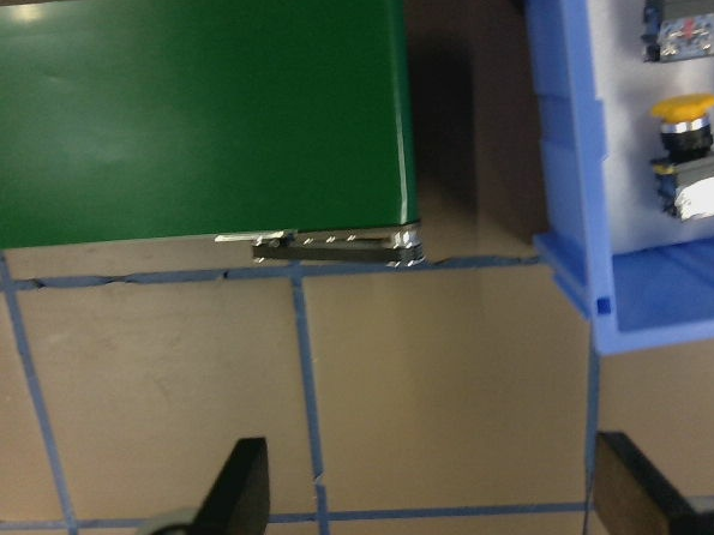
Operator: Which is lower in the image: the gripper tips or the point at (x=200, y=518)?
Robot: the point at (x=200, y=518)
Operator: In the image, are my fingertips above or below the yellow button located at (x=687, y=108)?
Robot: below
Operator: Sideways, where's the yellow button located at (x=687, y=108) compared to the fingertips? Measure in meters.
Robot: right: 0.183 m
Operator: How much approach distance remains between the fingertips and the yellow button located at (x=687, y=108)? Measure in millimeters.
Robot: about 218 mm
